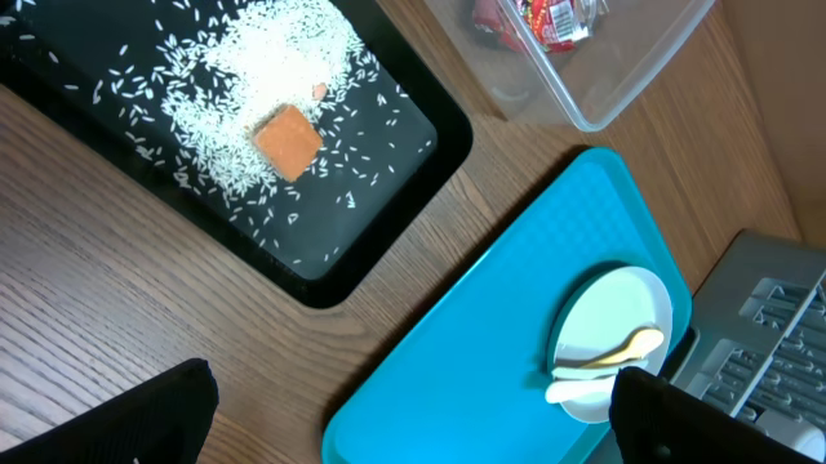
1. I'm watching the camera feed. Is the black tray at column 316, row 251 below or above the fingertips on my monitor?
above
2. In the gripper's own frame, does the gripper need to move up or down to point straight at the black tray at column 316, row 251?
down
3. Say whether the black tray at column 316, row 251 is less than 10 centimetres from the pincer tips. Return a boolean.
false
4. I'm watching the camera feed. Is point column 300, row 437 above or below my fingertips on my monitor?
below
